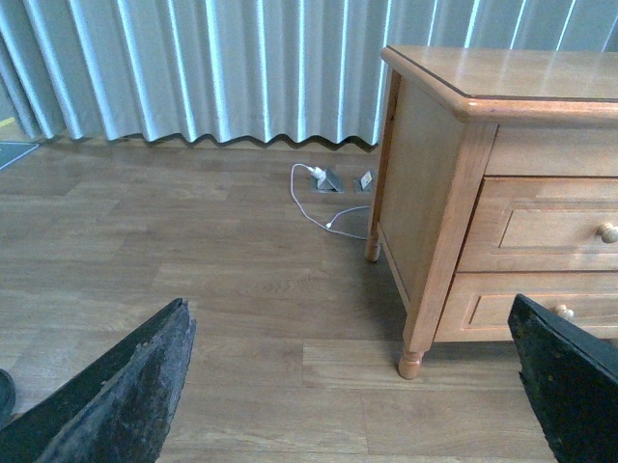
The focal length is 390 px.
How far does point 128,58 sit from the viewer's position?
4.798 feet

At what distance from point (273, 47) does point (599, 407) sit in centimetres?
162.4

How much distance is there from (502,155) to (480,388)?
0.451m

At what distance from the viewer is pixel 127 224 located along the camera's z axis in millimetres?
1158

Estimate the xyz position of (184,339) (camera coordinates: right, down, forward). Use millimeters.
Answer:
(-30, 25, 93)

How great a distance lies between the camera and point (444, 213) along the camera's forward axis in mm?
491

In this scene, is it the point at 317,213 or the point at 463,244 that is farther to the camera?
the point at 317,213

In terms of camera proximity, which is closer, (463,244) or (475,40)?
(463,244)

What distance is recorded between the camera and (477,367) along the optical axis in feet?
2.397

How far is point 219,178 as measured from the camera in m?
1.447

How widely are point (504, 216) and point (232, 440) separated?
52.8 centimetres

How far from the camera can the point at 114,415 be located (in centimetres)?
6.7

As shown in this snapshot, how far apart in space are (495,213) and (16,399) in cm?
83.0

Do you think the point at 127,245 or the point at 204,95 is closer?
the point at 127,245

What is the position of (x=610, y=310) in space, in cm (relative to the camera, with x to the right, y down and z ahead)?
(48.4, 11.7, 61.1)

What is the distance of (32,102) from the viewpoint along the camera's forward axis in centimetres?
156.6

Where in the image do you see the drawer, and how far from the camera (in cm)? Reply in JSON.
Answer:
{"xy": [541, 226], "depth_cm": 51.0}

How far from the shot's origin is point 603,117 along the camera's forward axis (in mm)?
414
